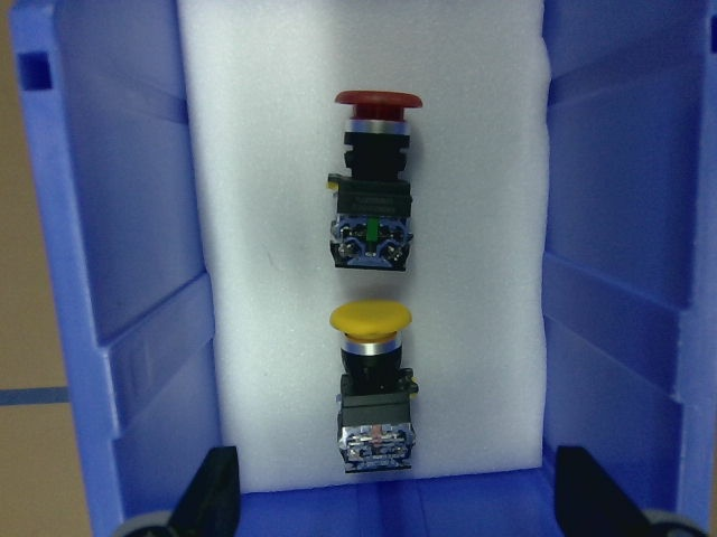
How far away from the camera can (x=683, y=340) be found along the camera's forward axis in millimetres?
157

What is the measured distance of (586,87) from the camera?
0.21 m

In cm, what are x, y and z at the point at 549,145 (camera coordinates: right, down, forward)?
(9.0, -6.0, 24.9)

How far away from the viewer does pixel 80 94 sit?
0.501 feet

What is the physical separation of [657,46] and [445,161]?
0.343 ft

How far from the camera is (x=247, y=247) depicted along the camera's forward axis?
25.6 centimetres

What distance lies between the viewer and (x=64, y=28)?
0.15m

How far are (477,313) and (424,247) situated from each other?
0.04m

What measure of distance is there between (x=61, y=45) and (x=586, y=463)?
0.18 meters

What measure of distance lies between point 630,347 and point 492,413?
0.347ft

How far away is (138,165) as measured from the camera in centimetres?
19.1

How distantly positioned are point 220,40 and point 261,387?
0.557 ft

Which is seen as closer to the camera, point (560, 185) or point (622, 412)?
point (622, 412)

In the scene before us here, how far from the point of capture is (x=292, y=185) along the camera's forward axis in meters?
0.25

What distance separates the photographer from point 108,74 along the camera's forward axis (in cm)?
17.1

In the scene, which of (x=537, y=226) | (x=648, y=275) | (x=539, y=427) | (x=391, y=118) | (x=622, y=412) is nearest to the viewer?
(x=648, y=275)

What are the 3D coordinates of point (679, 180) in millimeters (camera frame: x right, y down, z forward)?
(96, -27, 156)

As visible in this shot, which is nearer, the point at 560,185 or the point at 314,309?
the point at 560,185

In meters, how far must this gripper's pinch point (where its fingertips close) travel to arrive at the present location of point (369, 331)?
0.08

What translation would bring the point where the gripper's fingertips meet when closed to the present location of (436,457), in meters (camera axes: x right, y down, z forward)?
(0.028, 0.043, 0.120)

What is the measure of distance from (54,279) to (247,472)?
0.17 meters

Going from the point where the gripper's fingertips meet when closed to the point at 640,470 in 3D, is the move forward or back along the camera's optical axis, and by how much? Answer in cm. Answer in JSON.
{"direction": "forward", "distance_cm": 2.6}

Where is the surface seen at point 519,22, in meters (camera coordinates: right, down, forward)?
(0.073, -0.115, 0.240)

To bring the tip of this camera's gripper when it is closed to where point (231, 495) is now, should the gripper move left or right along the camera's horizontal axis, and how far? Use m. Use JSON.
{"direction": "left", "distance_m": 0.047}

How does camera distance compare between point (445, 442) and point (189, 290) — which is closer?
point (189, 290)

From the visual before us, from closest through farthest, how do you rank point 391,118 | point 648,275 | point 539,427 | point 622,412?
point 648,275
point 622,412
point 391,118
point 539,427

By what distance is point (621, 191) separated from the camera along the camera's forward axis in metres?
0.19
